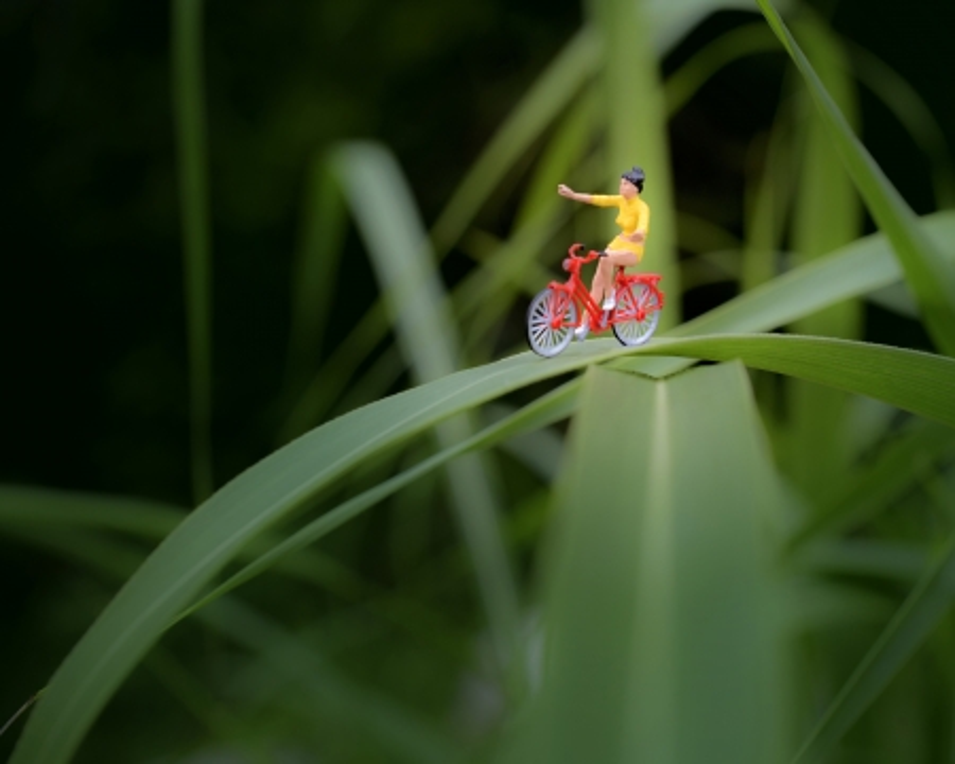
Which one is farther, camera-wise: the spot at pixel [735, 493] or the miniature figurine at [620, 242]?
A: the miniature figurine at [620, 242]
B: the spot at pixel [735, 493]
A: the miniature figurine at [620, 242]
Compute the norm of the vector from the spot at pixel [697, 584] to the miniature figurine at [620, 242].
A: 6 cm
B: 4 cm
A: 6 cm
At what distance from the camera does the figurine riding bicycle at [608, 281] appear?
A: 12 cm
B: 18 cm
B: 18 cm
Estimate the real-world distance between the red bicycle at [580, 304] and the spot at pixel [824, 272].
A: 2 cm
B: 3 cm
B: 3 cm
